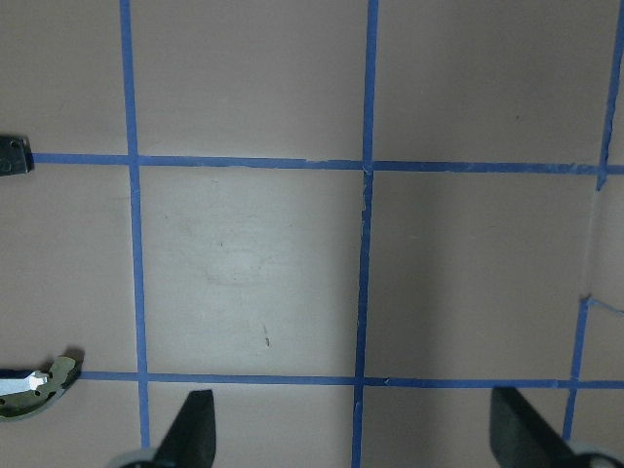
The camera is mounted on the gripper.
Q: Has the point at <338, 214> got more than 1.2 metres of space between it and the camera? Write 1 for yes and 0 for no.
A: 0
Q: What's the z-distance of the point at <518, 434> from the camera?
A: about 0.125 metres
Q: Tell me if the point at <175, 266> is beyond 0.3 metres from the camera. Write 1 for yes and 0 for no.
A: 1
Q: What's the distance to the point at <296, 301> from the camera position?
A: about 0.490 metres
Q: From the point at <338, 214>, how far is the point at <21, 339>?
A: about 0.375 metres
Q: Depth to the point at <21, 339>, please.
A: about 0.497 metres
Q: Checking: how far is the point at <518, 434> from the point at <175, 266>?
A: about 0.413 metres
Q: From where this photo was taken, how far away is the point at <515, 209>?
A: about 0.471 metres
